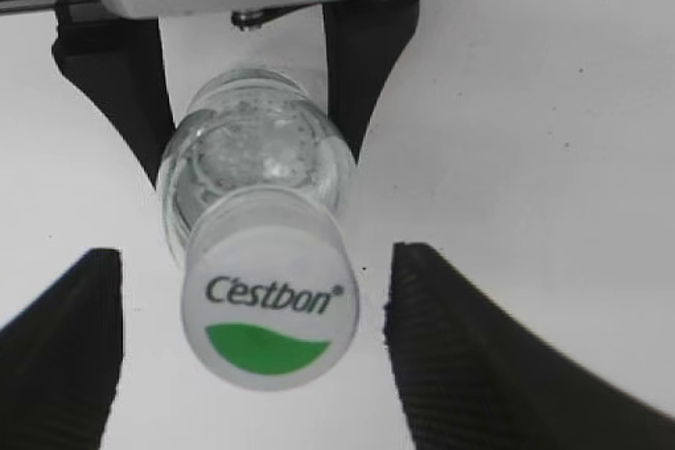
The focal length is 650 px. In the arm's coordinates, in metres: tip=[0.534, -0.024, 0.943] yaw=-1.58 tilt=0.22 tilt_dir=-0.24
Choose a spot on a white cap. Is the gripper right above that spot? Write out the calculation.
White cap: pixel (267, 309)
Going straight down, the gripper lands at: (260, 295)
Gap right in the picture ≈ 0.001 m
Gap up in the picture ≈ 0.001 m
Picture right, in the arm's axes = (cos(yaw), sin(yaw)) = (cos(-1.58), sin(-1.58)) = (-0.009, -1.000)
Picture up, in the arm's axes = (-sin(yaw), cos(yaw)) = (1.000, -0.009)
Move = gap right × picture right + gap up × picture up = 0.001 × (-0.009, -1.000) + 0.001 × (1.000, -0.009) = (0.001, -0.001) m
Goal = tip + move = (0.534, -0.024) + (0.001, -0.001) = (0.535, -0.025) m
Distance to move = √(0.001² + (-0.001)²) = 0.001 m
Lined up (within 0.02 m)? 0.001 < 0.02, so yes
